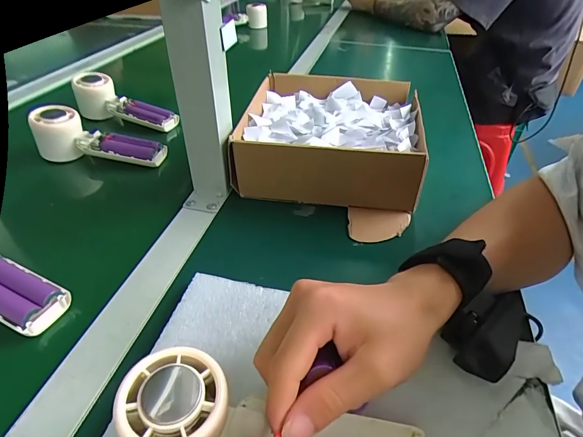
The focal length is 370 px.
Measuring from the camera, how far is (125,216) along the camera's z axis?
495 mm

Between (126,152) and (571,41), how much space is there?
127.2 cm

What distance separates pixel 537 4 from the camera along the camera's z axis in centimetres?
100.2

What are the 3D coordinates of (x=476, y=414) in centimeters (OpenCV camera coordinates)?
(12.0, 12.7, 24.1)

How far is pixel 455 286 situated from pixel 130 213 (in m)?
0.407

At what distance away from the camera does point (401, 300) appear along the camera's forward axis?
23.0 cm

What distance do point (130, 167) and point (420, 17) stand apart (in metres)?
0.939

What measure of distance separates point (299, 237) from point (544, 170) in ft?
0.755

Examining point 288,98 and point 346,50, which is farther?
point 346,50

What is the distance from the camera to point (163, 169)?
497mm

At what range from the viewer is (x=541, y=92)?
45.75 inches

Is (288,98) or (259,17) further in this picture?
(259,17)

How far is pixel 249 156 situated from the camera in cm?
38.4

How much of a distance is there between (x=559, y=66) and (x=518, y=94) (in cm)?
13.2

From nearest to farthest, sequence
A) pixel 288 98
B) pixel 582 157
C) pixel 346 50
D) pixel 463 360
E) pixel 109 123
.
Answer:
pixel 463 360, pixel 582 157, pixel 288 98, pixel 109 123, pixel 346 50

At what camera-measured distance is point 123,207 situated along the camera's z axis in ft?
1.606

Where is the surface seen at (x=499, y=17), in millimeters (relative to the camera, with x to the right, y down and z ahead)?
(570, -550, 1024)

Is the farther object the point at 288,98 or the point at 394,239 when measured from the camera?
the point at 288,98

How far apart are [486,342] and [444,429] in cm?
6.0

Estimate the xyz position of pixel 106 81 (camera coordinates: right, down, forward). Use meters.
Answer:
(-0.280, -0.207, 0.565)

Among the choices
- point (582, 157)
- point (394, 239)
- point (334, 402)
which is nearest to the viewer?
point (334, 402)

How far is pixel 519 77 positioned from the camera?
1108mm

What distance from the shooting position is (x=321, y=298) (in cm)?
19.8
